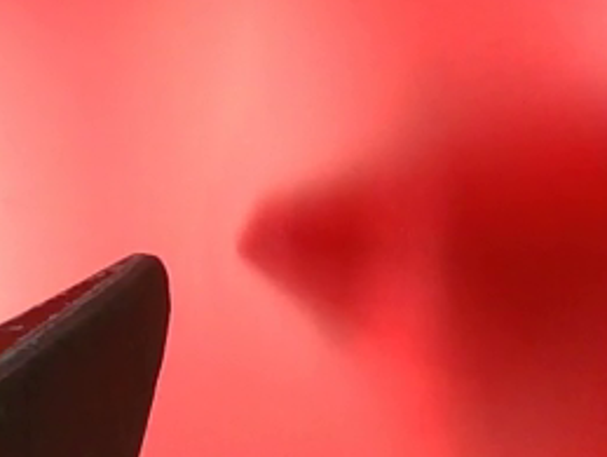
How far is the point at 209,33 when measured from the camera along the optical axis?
6.16 inches

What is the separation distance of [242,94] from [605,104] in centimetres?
6.1

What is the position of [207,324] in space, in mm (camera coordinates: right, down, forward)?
(-16, 17, 168)

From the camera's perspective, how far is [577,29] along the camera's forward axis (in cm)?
12.6

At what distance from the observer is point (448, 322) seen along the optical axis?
14.5 cm

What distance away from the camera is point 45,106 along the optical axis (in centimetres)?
17.7

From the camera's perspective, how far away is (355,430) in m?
0.16

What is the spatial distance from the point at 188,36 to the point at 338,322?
0.06 metres

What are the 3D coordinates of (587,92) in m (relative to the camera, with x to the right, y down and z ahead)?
(0.041, -0.019, 0.128)

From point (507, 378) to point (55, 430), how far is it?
67 mm

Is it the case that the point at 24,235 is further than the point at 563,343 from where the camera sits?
Yes

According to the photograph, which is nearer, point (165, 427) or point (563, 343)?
point (563, 343)

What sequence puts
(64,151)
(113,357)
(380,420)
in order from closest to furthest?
(113,357), (380,420), (64,151)

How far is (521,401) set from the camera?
142mm

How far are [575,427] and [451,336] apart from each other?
0.02 m

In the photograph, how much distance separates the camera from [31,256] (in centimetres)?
18.5

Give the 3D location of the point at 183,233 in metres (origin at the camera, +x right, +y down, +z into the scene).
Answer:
(-0.020, 0.001, 0.167)

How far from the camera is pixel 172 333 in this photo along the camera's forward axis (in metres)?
0.17

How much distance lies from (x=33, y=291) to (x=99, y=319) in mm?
67

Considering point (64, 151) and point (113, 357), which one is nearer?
point (113, 357)

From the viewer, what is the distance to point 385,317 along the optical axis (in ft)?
0.49

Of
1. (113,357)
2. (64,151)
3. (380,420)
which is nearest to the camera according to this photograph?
(113,357)

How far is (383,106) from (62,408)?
6.4cm
